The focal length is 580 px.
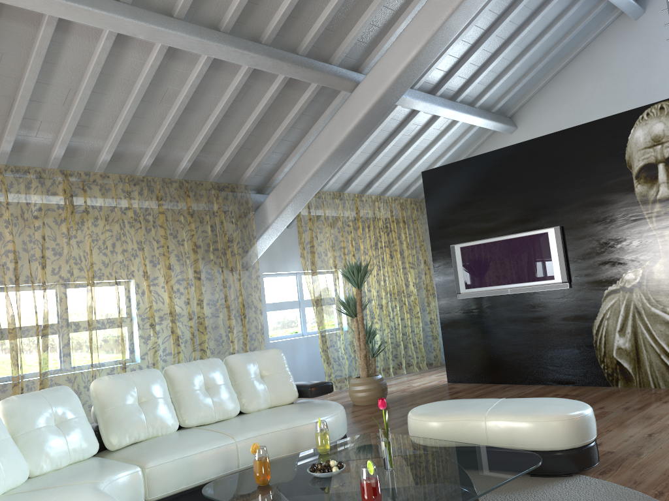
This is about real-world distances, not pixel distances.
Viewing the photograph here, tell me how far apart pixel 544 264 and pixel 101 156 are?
4547 mm

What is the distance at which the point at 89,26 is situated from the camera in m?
4.33

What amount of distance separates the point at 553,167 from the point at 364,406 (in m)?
3.16

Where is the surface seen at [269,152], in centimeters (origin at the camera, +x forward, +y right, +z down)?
(649, -73, -110)

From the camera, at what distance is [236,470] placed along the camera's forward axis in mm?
3377

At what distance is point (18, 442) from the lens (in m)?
2.91

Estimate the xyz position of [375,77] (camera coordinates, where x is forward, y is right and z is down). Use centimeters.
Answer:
(561, 40, -167)

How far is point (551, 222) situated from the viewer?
6.02 m

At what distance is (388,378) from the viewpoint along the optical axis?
26.0 feet

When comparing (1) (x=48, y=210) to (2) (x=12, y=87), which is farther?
(1) (x=48, y=210)

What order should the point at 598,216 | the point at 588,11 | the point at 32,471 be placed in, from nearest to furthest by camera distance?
the point at 32,471 < the point at 598,216 < the point at 588,11

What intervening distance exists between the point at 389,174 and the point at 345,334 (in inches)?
249

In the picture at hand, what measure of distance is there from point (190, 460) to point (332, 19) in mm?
3959

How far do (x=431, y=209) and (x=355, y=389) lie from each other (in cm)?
242

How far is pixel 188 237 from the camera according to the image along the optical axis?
1152cm

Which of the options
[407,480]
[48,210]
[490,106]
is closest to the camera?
[407,480]

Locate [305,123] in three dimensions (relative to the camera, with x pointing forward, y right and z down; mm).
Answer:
(6425, -322, -1409)

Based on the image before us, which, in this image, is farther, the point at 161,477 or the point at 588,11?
the point at 588,11

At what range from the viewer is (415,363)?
64.7 ft

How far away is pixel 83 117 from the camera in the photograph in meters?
5.05

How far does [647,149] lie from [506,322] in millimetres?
2259

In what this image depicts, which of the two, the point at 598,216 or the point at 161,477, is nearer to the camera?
the point at 161,477

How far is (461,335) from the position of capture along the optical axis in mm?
6821
